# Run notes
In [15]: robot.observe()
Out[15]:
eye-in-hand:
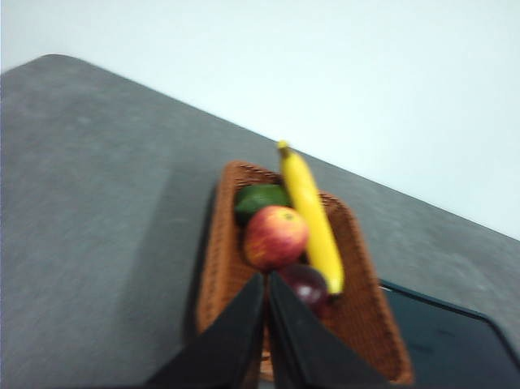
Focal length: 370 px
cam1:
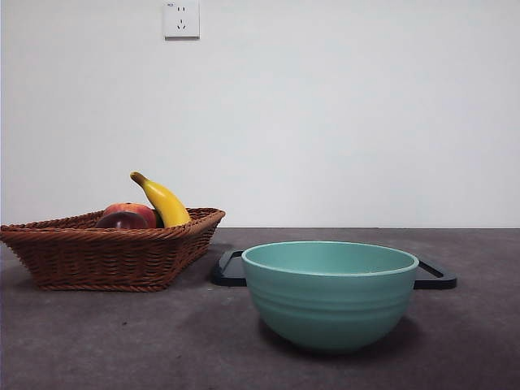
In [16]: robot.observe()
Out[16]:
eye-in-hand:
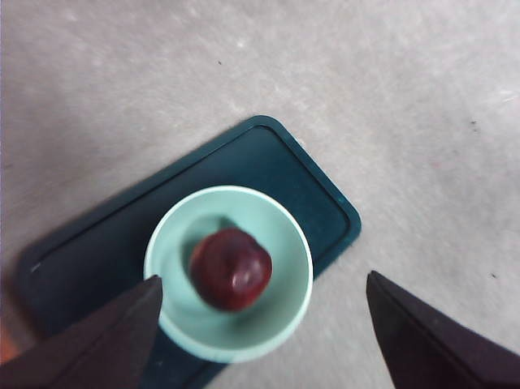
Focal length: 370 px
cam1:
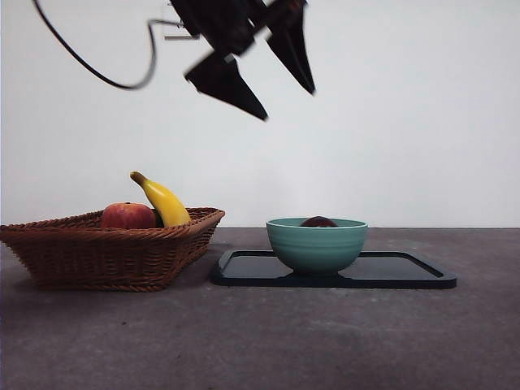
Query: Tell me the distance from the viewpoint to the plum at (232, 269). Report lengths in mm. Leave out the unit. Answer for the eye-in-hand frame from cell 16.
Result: 261
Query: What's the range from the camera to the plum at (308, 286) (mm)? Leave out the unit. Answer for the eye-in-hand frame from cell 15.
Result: 340
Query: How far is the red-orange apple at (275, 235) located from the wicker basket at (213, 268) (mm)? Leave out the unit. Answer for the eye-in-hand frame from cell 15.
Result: 93
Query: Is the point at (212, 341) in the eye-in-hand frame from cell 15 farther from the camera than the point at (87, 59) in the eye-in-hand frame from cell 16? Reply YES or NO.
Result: NO
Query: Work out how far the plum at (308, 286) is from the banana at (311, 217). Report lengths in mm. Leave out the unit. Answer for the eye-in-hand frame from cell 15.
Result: 129
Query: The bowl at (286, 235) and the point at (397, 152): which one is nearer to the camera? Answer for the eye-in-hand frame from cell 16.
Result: bowl at (286, 235)
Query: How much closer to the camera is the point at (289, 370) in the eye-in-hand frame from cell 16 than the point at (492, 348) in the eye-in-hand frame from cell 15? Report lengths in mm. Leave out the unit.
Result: 208
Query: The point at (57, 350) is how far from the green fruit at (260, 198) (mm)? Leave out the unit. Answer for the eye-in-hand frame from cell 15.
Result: 251
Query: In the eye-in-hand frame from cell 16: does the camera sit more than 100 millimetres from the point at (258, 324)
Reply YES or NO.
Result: YES
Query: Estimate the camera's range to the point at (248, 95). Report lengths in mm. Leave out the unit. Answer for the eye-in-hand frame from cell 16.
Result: 400
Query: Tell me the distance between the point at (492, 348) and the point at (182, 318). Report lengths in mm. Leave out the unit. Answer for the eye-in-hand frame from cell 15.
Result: 439
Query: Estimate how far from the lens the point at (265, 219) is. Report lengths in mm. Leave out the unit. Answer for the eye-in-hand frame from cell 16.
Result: 308
